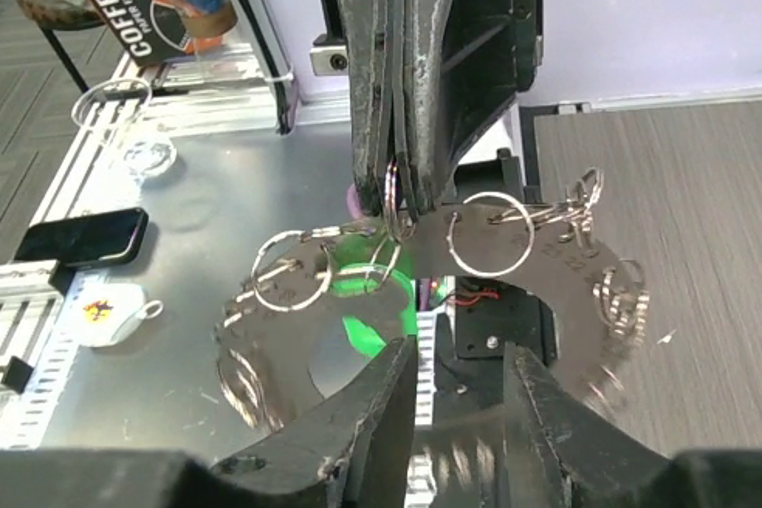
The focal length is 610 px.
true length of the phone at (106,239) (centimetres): 14.3
